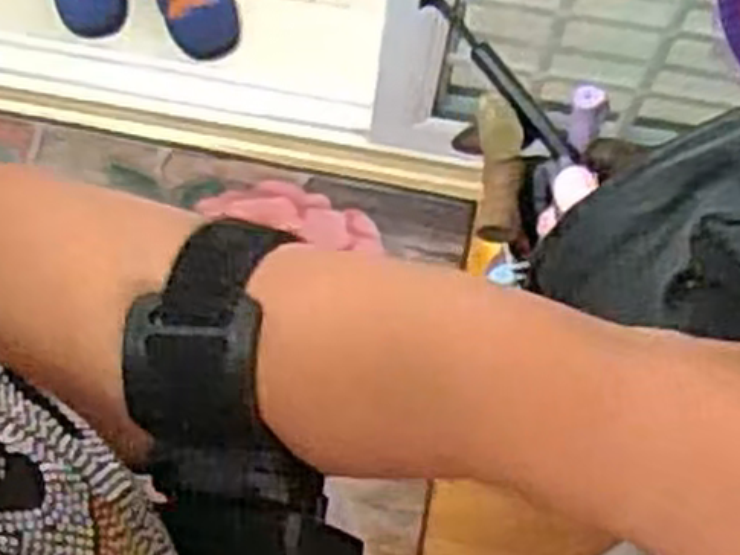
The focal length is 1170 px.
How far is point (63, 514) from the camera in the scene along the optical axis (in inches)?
9.21

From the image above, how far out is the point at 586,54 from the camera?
137.4cm

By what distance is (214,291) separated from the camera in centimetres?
28.5

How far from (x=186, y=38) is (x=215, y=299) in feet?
4.543

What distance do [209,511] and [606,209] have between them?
0.573ft

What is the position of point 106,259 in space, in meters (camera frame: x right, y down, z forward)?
(-0.068, -0.005, 0.298)

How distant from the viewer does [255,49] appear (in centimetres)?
163.9

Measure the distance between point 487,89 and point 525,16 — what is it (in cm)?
12.4

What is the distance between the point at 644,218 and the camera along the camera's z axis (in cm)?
39.0

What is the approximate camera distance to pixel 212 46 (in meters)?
1.620

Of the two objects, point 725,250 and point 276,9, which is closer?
point 725,250

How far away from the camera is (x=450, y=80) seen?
144.3 centimetres

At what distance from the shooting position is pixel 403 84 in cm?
151.5

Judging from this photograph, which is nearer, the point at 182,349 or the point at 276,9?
the point at 182,349

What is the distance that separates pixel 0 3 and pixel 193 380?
1510 mm

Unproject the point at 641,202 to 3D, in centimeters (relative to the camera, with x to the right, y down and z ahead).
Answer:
(8.9, -2.5, 39.2)

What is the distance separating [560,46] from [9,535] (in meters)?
1.234

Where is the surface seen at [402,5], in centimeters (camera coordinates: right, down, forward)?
(3.7, -32.4, 139.2)

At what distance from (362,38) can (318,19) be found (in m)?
0.073

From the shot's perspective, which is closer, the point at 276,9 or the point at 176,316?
the point at 176,316

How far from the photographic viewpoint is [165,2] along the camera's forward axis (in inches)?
62.34
